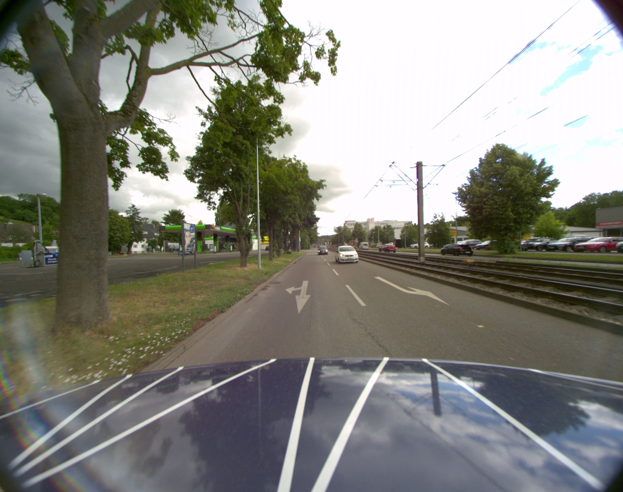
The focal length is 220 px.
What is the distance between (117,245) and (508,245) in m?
87.6

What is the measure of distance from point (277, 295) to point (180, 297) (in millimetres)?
3010

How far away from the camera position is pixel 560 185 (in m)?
20.2

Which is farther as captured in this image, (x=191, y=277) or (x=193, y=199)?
(x=193, y=199)

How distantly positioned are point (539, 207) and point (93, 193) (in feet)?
102

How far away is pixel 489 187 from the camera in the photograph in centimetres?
2187

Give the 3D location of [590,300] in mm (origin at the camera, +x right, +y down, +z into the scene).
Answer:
(6918, 1289, 5452)

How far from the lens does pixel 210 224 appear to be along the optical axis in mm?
40690

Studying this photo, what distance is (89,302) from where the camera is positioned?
337 centimetres

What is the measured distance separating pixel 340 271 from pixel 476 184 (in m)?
19.7

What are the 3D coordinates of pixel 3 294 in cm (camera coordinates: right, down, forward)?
(-1031, 154, 728)

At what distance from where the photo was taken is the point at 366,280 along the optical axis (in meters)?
10.1

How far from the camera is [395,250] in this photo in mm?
36972

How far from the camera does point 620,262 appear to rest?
1373 cm

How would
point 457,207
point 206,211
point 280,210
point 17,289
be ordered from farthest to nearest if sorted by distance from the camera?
point 457,207, point 280,210, point 206,211, point 17,289

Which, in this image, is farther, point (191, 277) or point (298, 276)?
point (298, 276)

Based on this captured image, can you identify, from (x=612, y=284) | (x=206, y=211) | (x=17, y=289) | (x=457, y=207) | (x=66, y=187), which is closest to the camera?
(x=66, y=187)

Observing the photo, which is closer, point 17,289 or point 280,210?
point 17,289

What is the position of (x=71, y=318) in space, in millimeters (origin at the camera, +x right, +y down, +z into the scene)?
(-3544, 1025, 3216)

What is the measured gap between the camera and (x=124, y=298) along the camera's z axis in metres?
5.82

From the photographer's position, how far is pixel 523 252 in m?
23.9

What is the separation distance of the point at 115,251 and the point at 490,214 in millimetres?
92831

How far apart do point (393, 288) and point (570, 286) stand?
5.22 metres
